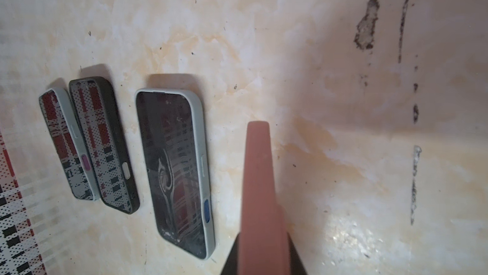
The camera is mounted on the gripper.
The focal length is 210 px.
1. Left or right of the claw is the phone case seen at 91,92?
left
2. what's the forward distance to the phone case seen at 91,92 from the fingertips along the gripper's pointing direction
0.154m
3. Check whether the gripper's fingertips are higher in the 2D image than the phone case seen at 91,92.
no
